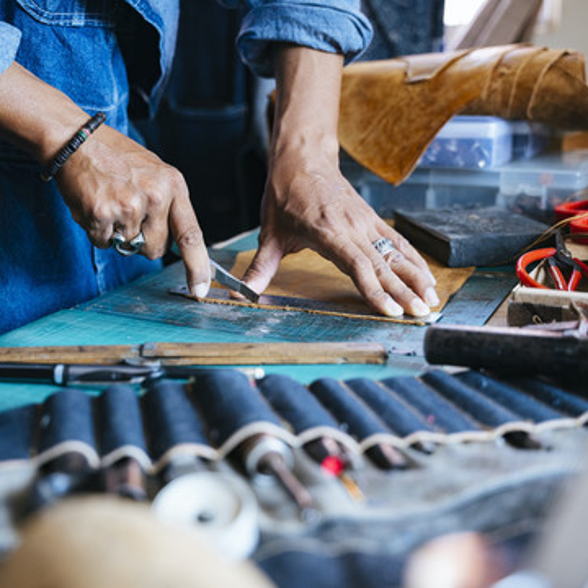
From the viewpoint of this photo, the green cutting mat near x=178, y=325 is 76 centimeters away.
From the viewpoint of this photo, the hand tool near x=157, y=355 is 67 centimeters away.
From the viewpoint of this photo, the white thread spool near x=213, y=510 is 49 centimeters away.
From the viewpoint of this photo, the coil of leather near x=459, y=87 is 110 centimeters away.
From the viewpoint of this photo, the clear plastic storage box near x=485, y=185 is 111 centimeters away.
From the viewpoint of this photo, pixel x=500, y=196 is 110 centimeters away.
